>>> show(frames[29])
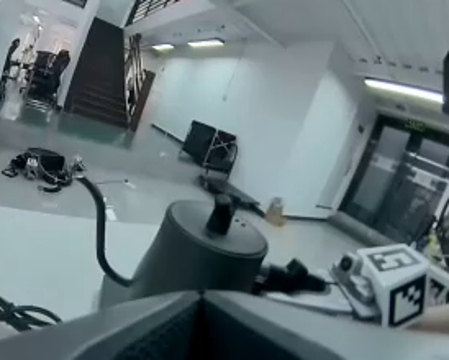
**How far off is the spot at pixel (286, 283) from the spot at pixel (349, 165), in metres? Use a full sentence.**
The straight-line distance between the spot at pixel (349, 165) and the spot at pixel (286, 283) is 5.12 metres.

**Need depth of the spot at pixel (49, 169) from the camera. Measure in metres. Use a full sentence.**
In camera coordinates, the spot at pixel (49, 169) has a depth of 2.04 metres.

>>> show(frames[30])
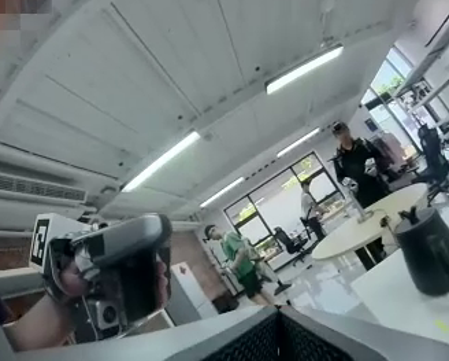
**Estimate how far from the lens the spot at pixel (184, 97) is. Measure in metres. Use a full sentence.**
The distance from the camera to the spot at pixel (184, 97) is 2.41 metres.

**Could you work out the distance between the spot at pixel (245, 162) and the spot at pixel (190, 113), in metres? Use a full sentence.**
The spot at pixel (245, 162) and the spot at pixel (190, 113) are 2.04 metres apart.

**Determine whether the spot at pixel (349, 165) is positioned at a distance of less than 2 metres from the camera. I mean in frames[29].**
No.

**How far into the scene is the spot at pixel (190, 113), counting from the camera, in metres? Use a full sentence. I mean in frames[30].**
The estimated depth of the spot at pixel (190, 113) from the camera is 2.71 metres.

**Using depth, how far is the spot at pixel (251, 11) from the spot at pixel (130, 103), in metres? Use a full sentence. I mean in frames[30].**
The actual distance between the spot at pixel (251, 11) and the spot at pixel (130, 103) is close to 1.48 metres.

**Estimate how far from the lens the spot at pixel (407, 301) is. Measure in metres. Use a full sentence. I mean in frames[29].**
Measured from the camera, the spot at pixel (407, 301) is 0.22 metres away.

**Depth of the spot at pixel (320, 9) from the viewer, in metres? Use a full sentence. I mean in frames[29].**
Judging by eye, the spot at pixel (320, 9) is 2.58 metres from the camera.

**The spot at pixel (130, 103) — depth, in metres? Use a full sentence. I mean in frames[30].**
The spot at pixel (130, 103) is at a depth of 2.12 metres.

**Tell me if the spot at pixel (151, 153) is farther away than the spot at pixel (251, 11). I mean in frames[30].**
Yes.

